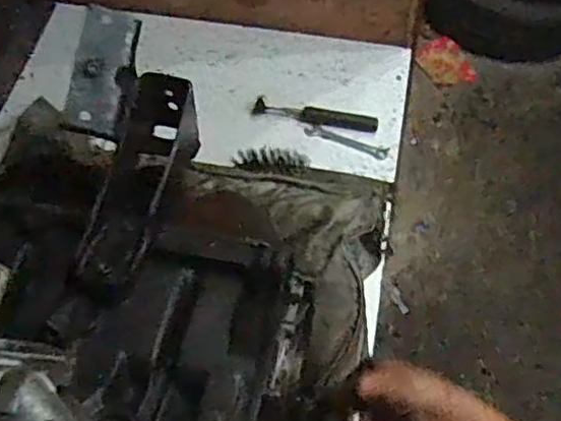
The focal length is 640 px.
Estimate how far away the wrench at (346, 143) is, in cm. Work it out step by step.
Edge pixels: (303, 127), (389, 156)
Physical size across the line of sight ≈ 12.5 cm
Size in the image = √((389 − 303)² + (156 − 127)²) = 91 px
Depth = focal length × physical size ÷ size in the image = 640 × 12.5 ÷ 91 = 87.9 cm
